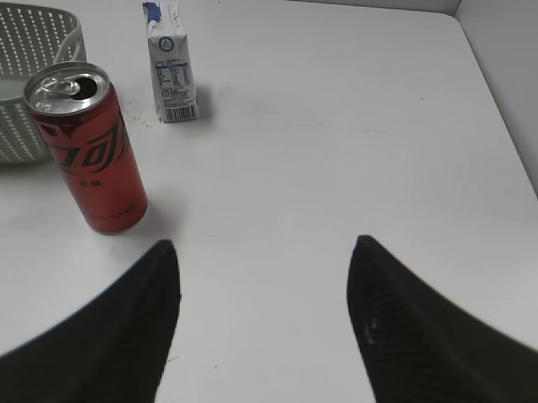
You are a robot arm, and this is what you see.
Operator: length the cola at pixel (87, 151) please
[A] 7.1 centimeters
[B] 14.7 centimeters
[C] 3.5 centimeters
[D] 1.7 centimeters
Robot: B
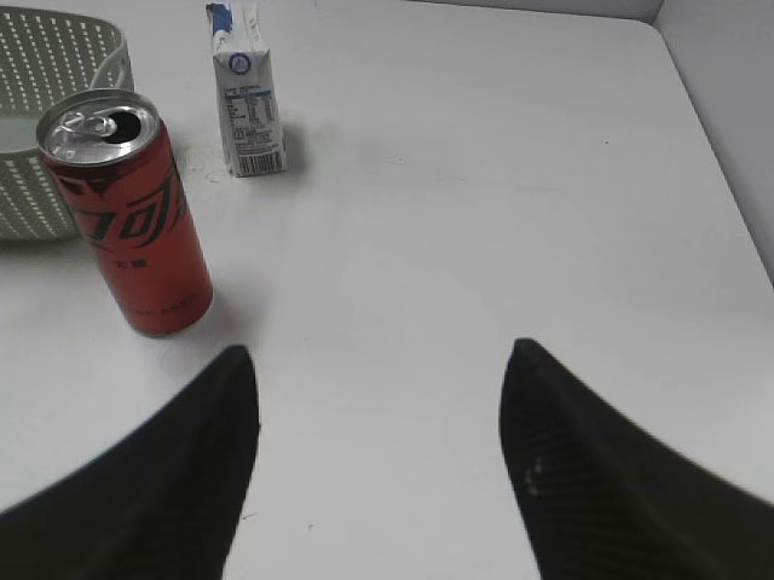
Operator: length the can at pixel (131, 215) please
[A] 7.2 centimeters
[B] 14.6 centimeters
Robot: B
